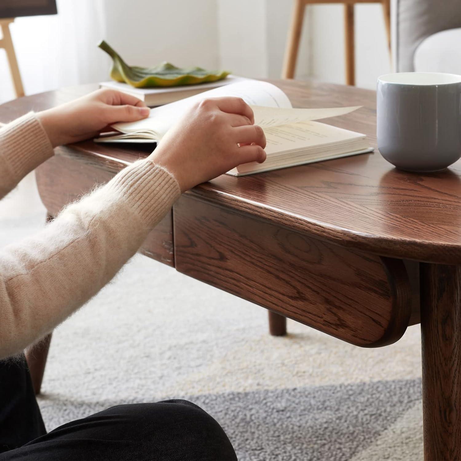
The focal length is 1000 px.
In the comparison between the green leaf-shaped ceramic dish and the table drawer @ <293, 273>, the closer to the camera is the table drawer.
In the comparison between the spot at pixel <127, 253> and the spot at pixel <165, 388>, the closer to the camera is the spot at pixel <127, 253>.
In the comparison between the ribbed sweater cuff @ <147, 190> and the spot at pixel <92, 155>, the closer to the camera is the ribbed sweater cuff @ <147, 190>.
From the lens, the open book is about 108 cm away.
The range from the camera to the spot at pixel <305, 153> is 105 cm.
